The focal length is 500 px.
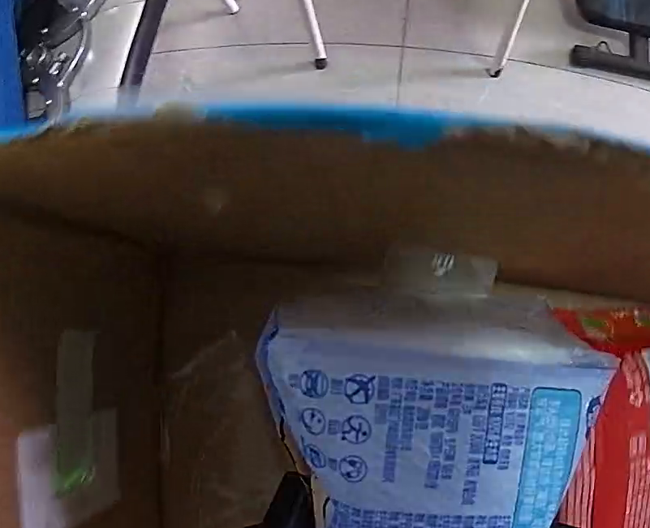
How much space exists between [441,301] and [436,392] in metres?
0.03

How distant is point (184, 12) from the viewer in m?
0.95

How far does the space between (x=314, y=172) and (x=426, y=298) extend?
43 millimetres

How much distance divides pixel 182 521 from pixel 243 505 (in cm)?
2.6

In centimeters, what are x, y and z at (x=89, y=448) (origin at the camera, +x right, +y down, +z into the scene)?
(-6.6, 4.6, 11.8)

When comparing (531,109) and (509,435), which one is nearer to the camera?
(509,435)

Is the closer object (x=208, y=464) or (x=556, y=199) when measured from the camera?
(x=556, y=199)

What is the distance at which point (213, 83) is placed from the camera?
0.93 metres

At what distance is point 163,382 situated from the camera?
0.519ft

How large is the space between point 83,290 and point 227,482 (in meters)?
0.08

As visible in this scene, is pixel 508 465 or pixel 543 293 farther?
pixel 543 293

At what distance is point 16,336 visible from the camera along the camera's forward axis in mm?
92

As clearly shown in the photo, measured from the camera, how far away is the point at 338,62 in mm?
901

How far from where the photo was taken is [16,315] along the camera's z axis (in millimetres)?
91

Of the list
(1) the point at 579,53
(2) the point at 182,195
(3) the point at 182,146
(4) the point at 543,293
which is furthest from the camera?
(1) the point at 579,53

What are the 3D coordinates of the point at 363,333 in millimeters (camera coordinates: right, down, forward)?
(6, 11, 79)

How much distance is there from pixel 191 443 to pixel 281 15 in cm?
95.6

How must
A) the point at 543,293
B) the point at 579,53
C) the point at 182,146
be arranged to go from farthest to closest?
1. the point at 579,53
2. the point at 543,293
3. the point at 182,146

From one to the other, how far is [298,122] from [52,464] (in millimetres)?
102

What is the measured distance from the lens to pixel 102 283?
0.12m

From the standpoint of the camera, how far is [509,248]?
0.314ft

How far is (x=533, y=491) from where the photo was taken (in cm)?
7.3

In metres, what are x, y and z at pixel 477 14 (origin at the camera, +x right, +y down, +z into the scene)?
(0.275, -0.507, 0.869)
